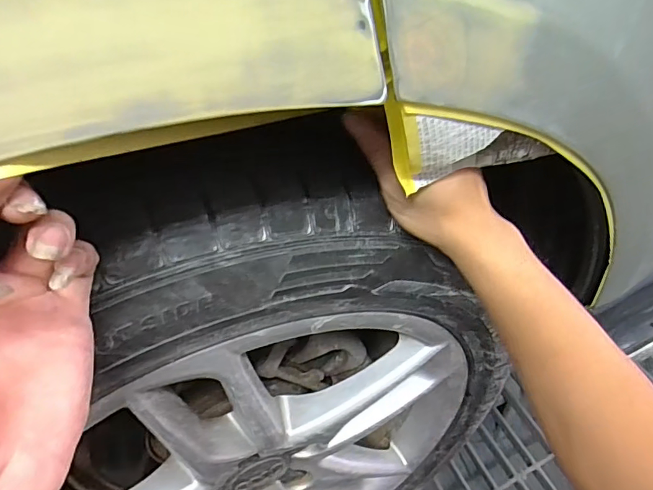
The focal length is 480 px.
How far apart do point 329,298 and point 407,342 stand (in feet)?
0.567

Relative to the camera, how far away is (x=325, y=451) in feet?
1.770

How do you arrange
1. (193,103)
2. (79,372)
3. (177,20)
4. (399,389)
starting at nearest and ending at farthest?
(177,20) → (193,103) → (79,372) → (399,389)

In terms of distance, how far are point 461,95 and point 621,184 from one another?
8.70 inches

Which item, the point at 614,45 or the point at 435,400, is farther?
the point at 435,400

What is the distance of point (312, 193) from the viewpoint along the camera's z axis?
32.6 cm

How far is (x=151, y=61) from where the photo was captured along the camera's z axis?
0.573ft

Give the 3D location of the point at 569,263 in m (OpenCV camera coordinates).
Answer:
(0.330, 0.026, 0.610)

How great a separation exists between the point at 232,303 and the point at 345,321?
0.110 m

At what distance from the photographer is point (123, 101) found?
0.591ft

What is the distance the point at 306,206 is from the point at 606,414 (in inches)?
9.25

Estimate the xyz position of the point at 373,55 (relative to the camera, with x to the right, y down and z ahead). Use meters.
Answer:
(0.020, -0.081, 0.202)

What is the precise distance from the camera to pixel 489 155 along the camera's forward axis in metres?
0.299

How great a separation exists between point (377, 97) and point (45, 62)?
12.4cm

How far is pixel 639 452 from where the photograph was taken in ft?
0.890

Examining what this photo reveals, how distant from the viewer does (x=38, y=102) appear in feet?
0.565

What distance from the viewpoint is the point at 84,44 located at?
0.166 m

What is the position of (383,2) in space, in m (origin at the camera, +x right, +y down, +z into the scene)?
(0.023, -0.097, 0.189)

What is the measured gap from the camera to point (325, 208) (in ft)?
1.070

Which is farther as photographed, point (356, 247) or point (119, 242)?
point (356, 247)

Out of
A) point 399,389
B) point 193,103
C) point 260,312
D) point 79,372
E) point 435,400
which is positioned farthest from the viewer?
point 435,400

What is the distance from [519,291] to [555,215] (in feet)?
1.126
